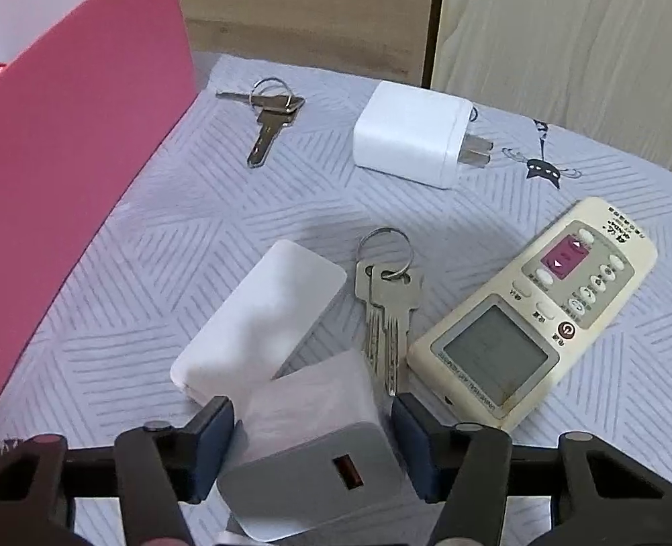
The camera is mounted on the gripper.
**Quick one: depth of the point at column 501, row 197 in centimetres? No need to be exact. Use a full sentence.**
In this image, the depth of the point at column 501, row 197 is roughly 25 centimeters.

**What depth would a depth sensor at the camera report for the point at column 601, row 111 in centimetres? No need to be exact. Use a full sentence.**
The camera sees the point at column 601, row 111 at a depth of 53 centimeters.

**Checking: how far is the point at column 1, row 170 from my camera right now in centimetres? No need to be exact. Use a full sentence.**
Looking through the camera, the point at column 1, row 170 is about 16 centimeters away.

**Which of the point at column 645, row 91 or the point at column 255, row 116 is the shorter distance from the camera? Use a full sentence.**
When the point at column 645, row 91 and the point at column 255, row 116 are compared by distance to the camera, the closer is the point at column 255, row 116.

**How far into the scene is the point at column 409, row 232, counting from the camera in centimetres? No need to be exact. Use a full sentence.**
The point at column 409, row 232 sits 23 centimeters from the camera.

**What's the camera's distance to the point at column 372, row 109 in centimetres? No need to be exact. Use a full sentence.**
Along the camera's viewing axis, the point at column 372, row 109 is 24 centimeters out.

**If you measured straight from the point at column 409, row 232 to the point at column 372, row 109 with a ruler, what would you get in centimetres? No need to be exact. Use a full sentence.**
The point at column 372, row 109 lies at a distance from the point at column 409, row 232 of about 7 centimeters.

